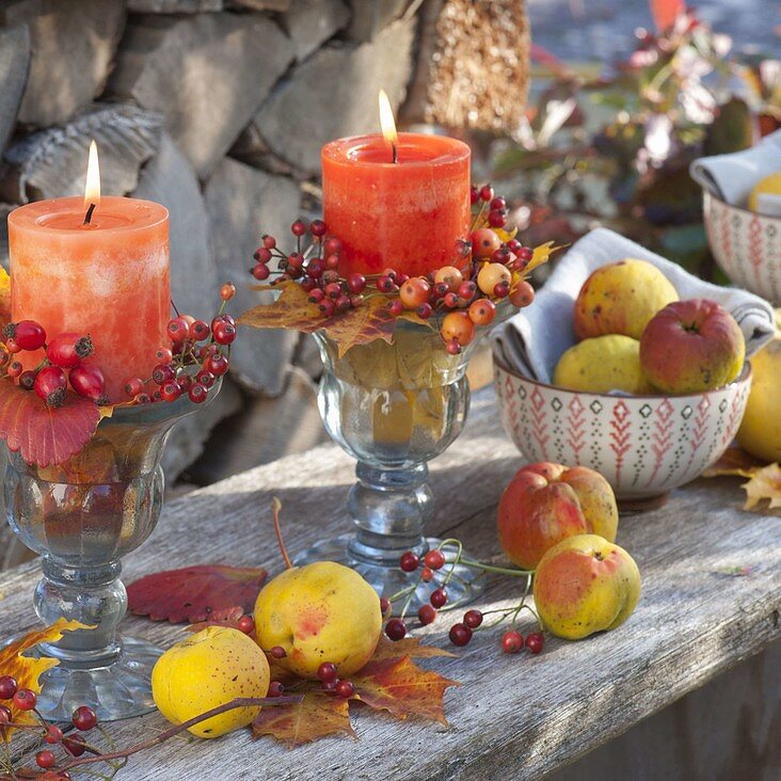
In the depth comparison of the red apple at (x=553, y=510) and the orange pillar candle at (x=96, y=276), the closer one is the orange pillar candle.
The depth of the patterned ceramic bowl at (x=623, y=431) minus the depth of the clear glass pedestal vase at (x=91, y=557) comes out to 17 cm.
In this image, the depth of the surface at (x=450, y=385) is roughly 104 cm.
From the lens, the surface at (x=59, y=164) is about 137 cm away.
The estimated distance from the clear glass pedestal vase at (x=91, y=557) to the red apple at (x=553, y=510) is 26 cm.
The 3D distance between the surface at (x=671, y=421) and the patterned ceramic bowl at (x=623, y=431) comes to 3 cm.
